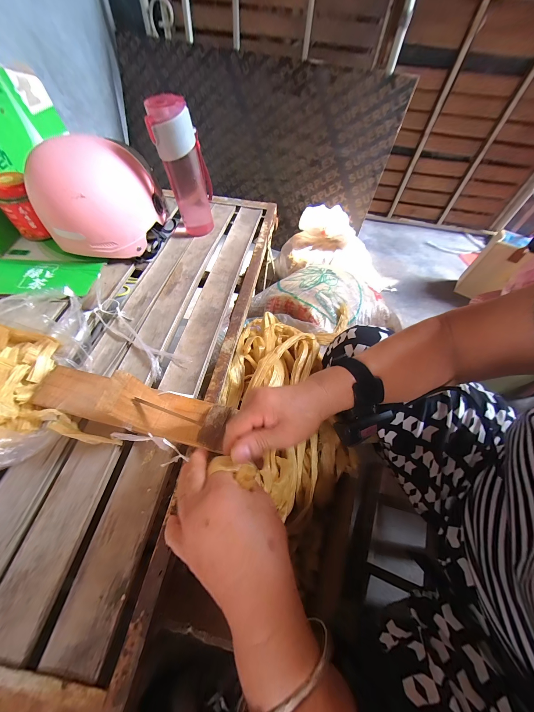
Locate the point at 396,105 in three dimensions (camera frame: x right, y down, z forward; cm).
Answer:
(49.2, -95.1, 92.4)

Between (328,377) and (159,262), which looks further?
(159,262)

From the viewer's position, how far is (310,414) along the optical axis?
0.803 ft

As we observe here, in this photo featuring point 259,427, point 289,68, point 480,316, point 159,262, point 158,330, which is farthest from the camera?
point 289,68

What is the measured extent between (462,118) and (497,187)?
0.466 metres

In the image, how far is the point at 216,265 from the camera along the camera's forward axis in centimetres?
52.6

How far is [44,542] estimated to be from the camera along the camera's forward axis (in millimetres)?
275

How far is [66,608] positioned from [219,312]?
0.412 meters

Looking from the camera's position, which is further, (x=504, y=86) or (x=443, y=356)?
(x=504, y=86)

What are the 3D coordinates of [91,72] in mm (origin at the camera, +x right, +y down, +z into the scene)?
(-718, -1161, 996)

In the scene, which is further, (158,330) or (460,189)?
(460,189)

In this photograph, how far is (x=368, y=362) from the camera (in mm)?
294

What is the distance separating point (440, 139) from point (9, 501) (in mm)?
2157

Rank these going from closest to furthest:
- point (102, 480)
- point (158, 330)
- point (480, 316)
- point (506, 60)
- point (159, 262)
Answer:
1. point (480, 316)
2. point (102, 480)
3. point (158, 330)
4. point (159, 262)
5. point (506, 60)

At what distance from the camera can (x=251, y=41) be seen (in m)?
1.113

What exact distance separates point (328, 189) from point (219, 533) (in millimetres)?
1270

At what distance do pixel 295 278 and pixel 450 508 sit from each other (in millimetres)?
577

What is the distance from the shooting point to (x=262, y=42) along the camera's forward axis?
3.627 ft

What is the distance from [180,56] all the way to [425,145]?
1310 mm

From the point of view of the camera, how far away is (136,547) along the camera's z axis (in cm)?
27.8

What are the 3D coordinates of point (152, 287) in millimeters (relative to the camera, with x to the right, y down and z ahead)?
(-227, -136, 484)

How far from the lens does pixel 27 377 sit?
349 mm

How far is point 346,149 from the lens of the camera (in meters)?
0.987
